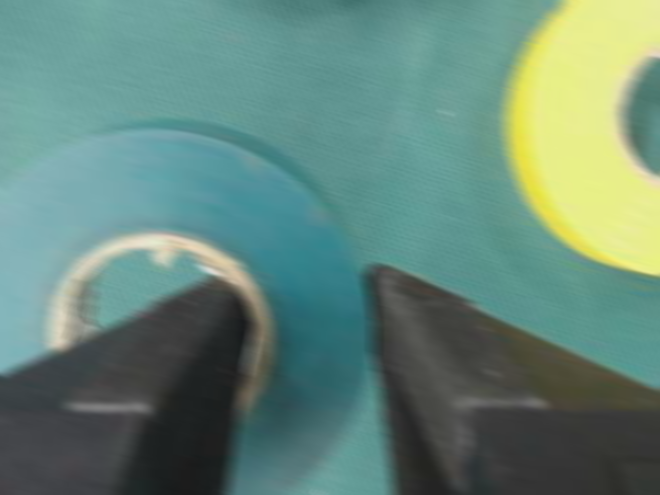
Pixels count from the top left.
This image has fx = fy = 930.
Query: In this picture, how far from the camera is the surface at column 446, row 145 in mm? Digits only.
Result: 229
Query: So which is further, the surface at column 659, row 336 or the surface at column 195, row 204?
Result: surface at column 659, row 336
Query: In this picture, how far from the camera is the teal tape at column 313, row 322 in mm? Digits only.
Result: 155
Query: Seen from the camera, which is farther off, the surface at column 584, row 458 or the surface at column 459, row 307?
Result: surface at column 459, row 307
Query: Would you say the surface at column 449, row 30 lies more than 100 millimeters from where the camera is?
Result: Yes
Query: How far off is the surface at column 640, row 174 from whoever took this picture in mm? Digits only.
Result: 215
